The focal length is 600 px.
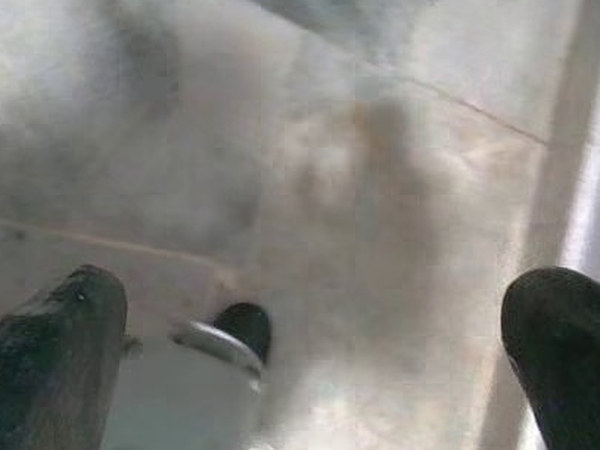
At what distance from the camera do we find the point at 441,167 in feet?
2.197

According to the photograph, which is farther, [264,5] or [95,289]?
[264,5]

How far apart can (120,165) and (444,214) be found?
35.3 centimetres

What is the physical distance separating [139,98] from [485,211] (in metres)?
0.395

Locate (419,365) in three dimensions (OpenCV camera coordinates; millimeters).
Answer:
(127, 150, 646)

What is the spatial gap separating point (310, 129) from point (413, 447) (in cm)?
35.9

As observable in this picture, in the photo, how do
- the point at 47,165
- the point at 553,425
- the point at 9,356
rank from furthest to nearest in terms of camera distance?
1. the point at 47,165
2. the point at 553,425
3. the point at 9,356

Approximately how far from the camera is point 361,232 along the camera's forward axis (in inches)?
25.77

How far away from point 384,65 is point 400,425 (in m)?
0.390

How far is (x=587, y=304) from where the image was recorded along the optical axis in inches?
3.44

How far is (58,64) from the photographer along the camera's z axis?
0.637 m

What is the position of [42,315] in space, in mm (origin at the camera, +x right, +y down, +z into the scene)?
(-33, 12, 75)

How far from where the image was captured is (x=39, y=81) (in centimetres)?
63.3

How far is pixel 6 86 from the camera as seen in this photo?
2.065 feet

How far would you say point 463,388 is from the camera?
64.6 cm

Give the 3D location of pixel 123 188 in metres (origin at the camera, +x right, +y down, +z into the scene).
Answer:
(-0.189, -0.039, 0.631)

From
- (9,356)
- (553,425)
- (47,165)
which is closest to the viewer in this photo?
(9,356)

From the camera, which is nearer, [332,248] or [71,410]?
[71,410]

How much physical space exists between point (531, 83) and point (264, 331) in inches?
15.75

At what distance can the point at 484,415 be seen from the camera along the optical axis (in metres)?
0.642

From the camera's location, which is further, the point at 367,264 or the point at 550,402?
the point at 367,264

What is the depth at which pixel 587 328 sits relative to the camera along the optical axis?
8.1 centimetres

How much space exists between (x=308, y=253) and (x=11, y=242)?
31.6 centimetres
